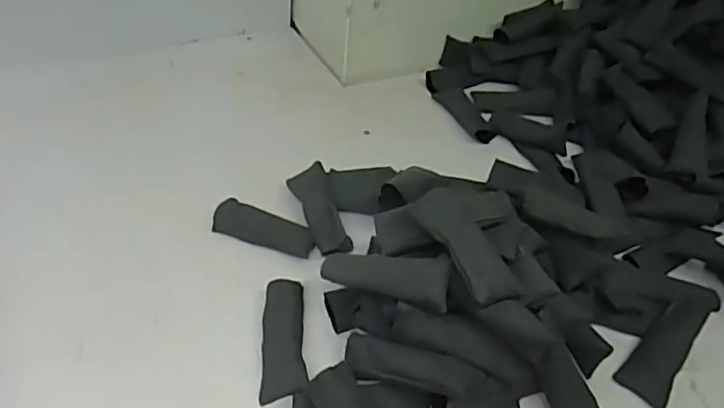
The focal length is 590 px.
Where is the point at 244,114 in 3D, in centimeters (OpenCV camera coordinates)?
(-14.0, -10.6, 70.7)

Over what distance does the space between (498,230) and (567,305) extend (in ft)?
0.270

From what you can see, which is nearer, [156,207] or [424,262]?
[424,262]

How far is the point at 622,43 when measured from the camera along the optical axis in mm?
729

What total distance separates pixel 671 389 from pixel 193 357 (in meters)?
0.394

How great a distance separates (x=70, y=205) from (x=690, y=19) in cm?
73.4

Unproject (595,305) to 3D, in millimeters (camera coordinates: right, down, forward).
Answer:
(210, 91, 535)

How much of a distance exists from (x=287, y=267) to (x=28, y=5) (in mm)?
559

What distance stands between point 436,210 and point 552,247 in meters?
0.132

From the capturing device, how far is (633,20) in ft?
2.434

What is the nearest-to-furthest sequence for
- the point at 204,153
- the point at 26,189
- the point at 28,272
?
the point at 28,272, the point at 26,189, the point at 204,153

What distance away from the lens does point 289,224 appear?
573 mm

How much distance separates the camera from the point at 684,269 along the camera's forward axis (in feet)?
1.994

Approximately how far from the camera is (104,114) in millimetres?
688

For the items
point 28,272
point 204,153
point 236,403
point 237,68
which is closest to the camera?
point 236,403

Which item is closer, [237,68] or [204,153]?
[204,153]

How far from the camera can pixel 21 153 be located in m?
0.634

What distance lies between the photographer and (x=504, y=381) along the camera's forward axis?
1.467 feet

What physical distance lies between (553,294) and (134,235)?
0.387 m

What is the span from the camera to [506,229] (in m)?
0.481

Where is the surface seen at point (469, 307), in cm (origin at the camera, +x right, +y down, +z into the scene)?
(8.1, 7.8, 44.3)

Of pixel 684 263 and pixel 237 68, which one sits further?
pixel 237 68

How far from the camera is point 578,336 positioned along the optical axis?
48.2 centimetres
